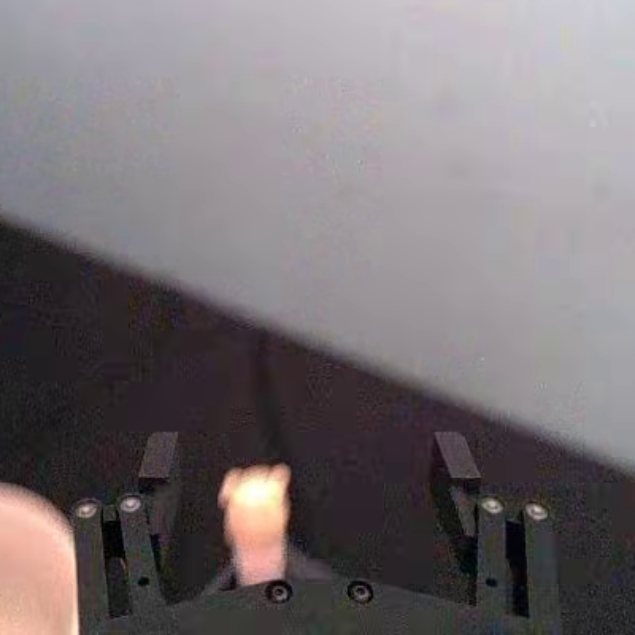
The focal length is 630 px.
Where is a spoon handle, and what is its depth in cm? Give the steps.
Location: (256, 518)
Opposite edges: (224, 524), (288, 524)
Apparent span = 288 - 224 = 64 px
Real span ≈ 2.0 cm
Depth = focal length * real span / apparent span = 630 * 2.0 / 64 = 19.7 cm
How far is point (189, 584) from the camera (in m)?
0.333
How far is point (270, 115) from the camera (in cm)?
48.5
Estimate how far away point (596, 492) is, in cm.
40.0
